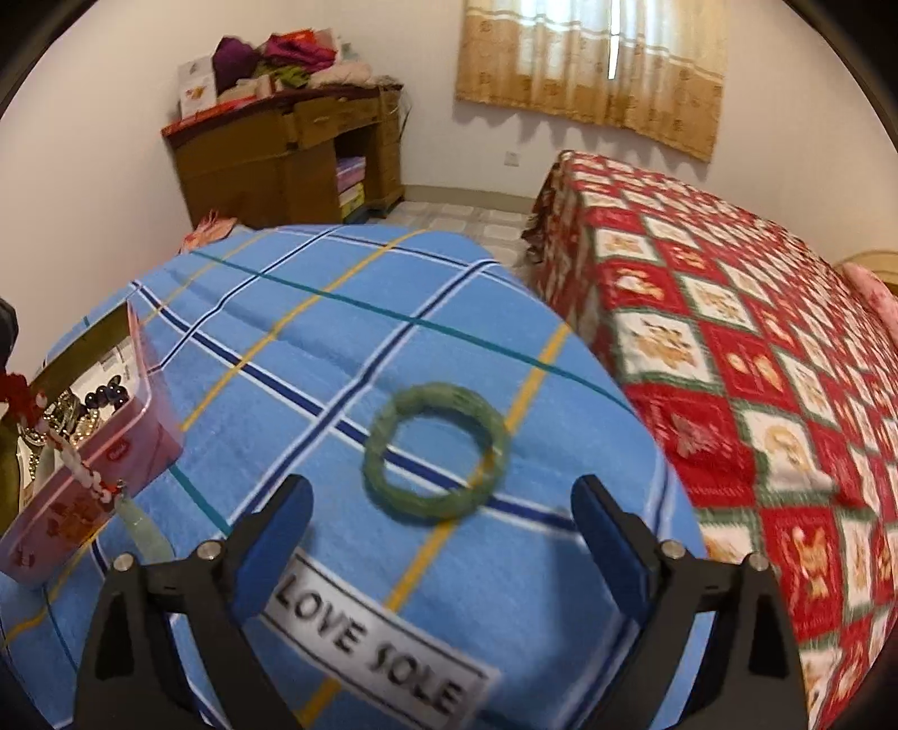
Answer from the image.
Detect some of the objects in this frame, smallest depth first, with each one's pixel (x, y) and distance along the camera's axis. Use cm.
- green jade bangle: [412, 401], 16.0 cm
- wooden desk: [272, 162], 84.8 cm

